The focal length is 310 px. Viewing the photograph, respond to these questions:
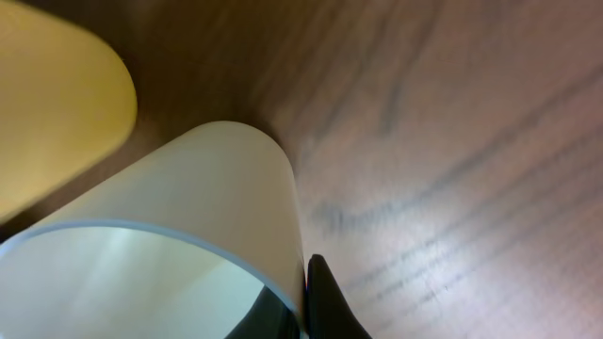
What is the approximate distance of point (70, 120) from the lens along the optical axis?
0.10 metres

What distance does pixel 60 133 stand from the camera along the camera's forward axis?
0.322 feet

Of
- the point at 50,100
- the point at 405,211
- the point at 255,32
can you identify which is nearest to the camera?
the point at 50,100

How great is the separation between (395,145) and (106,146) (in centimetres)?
12.7

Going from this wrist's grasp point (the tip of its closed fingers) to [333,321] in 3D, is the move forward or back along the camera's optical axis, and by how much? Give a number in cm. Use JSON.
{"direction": "back", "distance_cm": 3.4}

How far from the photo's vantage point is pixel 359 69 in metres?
0.13

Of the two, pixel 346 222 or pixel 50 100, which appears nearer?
pixel 50 100

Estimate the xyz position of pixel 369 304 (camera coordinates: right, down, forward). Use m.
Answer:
(0.039, 0.075, 0.167)

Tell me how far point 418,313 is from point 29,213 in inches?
8.48

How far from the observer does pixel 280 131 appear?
5.57 inches

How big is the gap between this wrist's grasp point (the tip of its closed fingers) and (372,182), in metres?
0.07

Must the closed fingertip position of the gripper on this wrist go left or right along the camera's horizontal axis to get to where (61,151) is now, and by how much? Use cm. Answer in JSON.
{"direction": "left", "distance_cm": 7.9}

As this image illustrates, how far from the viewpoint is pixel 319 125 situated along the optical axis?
14.0 cm

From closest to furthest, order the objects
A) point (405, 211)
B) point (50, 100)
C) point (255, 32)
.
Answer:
1. point (50, 100)
2. point (255, 32)
3. point (405, 211)

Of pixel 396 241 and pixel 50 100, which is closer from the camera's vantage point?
pixel 50 100

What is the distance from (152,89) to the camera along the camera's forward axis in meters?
0.14

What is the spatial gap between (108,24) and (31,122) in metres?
0.07

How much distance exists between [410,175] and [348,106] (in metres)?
0.04

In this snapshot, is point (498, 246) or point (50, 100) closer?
point (50, 100)

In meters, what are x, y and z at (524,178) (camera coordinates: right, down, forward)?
(0.107, 0.005, 0.143)

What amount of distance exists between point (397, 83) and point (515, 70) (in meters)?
0.05

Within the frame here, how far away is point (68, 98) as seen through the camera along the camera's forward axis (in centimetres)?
10.0

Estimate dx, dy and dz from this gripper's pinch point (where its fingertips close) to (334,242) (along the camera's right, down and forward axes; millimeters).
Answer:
(18, 3, 62)

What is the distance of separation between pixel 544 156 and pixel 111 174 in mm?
208

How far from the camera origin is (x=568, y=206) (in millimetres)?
146

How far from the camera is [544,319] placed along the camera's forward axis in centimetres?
16.5

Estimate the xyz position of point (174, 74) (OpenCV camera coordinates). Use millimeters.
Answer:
(-55, -42, 136)
